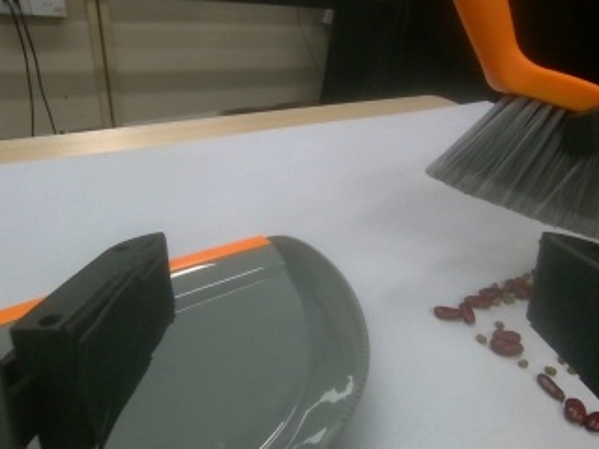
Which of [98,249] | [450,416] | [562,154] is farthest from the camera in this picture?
[98,249]

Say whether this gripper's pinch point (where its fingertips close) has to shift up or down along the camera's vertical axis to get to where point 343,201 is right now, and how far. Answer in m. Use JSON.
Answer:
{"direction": "up", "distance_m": 0.026}

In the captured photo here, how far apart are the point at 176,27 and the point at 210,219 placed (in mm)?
1274

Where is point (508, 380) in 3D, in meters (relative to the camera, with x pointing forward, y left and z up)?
(0.203, -0.106, -0.080)

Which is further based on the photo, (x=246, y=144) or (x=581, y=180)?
(x=246, y=144)

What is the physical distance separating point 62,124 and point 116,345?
1.426 metres

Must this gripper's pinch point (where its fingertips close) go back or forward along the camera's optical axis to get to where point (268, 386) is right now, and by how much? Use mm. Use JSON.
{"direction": "forward", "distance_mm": 72}

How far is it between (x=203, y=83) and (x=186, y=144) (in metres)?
1.214

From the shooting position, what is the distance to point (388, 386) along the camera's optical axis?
19.2 centimetres

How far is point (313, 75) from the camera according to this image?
69.20 inches

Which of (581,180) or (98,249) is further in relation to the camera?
(98,249)

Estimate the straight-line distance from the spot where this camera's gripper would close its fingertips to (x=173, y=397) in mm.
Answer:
112

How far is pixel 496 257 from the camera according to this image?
0.294m

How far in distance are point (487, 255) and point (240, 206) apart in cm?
18.6

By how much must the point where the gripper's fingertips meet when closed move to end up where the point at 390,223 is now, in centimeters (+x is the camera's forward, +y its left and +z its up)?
(20.1, -5.7, 0.7)

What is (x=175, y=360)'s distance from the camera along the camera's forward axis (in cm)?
18.8

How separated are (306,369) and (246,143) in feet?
0.859

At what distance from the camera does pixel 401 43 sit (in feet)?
4.518

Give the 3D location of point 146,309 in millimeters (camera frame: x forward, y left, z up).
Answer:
(74, 28, -16)

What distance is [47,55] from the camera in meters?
1.151

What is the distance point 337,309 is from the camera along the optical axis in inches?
8.16

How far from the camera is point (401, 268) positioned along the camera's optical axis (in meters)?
0.269

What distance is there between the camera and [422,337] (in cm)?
22.0

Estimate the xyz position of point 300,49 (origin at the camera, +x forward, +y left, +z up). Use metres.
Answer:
(1.650, -0.004, 0.715)

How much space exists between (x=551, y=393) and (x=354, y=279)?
0.118m

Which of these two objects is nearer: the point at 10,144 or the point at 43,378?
the point at 43,378

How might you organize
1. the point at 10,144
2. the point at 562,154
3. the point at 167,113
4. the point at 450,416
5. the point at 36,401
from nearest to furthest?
the point at 36,401 < the point at 450,416 < the point at 562,154 < the point at 10,144 < the point at 167,113
